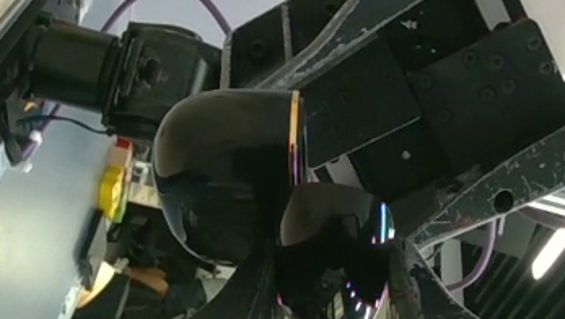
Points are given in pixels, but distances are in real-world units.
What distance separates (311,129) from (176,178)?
137mm

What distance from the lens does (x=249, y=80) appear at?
24.1 cm

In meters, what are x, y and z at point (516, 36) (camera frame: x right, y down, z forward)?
(0.086, -0.045, 0.251)

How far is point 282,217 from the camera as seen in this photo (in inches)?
4.95

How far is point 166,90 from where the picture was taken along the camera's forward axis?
0.524 m

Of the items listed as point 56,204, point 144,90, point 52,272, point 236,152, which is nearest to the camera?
point 236,152

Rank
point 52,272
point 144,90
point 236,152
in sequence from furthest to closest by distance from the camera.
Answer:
point 52,272 → point 144,90 → point 236,152

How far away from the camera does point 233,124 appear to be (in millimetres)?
133

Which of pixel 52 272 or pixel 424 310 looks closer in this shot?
pixel 424 310

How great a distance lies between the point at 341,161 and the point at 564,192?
31.76 inches

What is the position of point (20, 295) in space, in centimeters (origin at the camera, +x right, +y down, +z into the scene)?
(-25.6, 13.4, 71.0)

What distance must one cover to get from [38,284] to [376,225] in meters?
0.720

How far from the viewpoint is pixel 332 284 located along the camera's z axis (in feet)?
0.395

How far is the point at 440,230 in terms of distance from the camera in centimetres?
22.9

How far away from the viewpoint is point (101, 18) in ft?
2.456

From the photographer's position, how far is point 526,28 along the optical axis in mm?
250

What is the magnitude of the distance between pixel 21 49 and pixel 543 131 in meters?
0.393

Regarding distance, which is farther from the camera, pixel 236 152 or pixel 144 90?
pixel 144 90

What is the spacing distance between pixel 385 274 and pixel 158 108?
0.415 metres

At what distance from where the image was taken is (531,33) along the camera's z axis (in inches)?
9.83

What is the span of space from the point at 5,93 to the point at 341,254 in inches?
17.23

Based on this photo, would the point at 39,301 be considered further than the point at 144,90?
Yes

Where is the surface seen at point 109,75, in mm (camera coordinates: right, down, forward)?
(-127, -62, 534)
